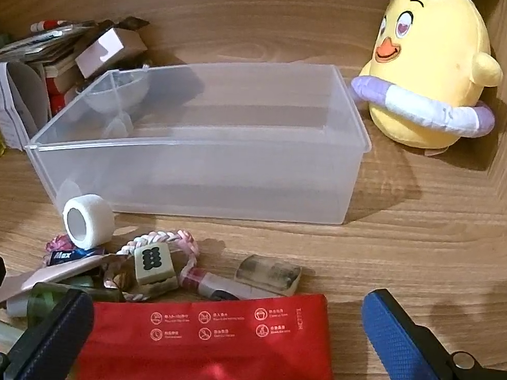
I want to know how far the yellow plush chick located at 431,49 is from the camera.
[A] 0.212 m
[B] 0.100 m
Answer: [A]
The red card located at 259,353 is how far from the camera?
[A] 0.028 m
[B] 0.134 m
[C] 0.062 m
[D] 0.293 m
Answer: [B]
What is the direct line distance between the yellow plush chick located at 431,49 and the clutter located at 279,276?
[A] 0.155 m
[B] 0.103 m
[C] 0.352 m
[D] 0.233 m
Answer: [D]
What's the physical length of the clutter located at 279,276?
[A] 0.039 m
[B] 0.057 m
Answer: [A]
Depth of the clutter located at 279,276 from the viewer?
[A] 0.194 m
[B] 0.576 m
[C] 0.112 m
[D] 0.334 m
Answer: [A]
